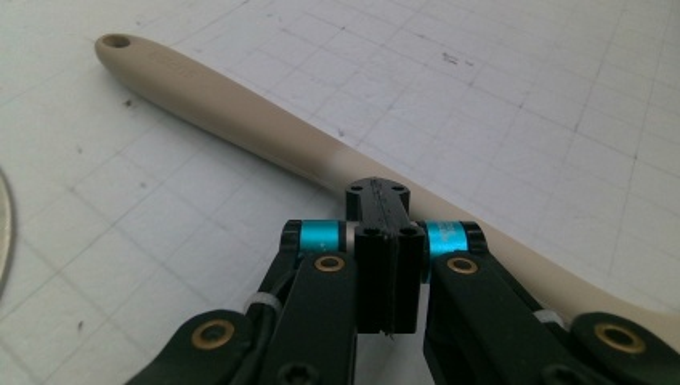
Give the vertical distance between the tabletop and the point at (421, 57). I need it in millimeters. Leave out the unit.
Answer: 0
